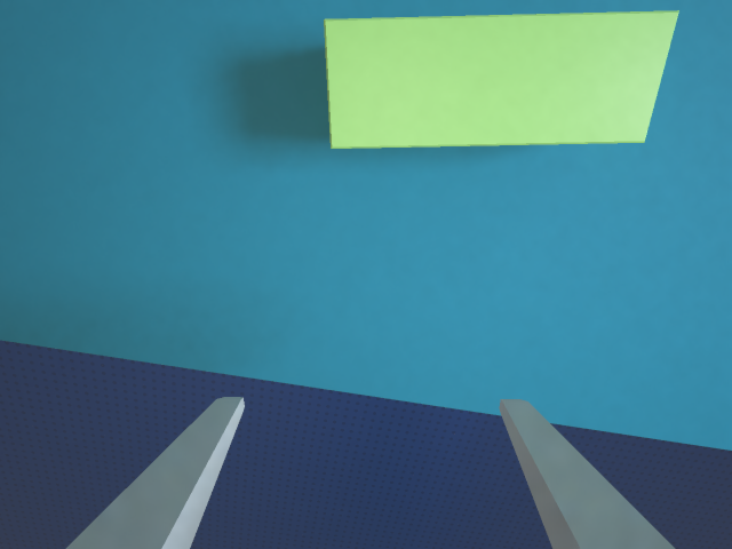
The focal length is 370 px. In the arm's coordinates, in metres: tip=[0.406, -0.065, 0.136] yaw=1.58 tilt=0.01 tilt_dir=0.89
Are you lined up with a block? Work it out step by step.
Block: at (494, 79)
Where the gripper would land: (370, 282)
Offset right in the image: about 0.037 m
Offset up in the image: about 0.085 m
Image right, in the arm's axes = (cos(yaw), sin(yaw)) = (cos(1.58), sin(1.58)) = (-0.009, 1.000)
Image up, in the arm's axes = (-sin(yaw), cos(yaw)) = (-1.000, -0.009)
Move = offset right * image right + offset up * image up = 0.037 * (-0.009, 1.000) + 0.085 * (-1.000, -0.009) = (-0.085, 0.036) m
Target = tip + move = (0.406, -0.065) + (-0.085, 0.036) = (0.321, -0.029) m
Length of the move = sqrt((-0.085)^2 + 0.036^2) = 0.092 m
Lined up (within 0.02 m)? 0.092 >= 0.02, so no
